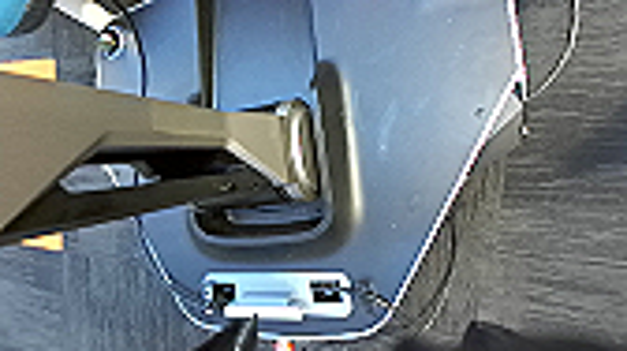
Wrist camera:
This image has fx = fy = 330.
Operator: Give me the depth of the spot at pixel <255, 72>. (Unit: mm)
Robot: 485mm
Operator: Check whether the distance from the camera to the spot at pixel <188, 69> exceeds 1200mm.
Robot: No
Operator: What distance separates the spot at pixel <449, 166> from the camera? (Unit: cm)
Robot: 37.5cm
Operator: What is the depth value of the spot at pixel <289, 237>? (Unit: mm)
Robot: 426mm
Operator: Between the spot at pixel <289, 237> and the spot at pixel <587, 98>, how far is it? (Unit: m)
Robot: 0.572m
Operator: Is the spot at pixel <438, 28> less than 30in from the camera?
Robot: Yes
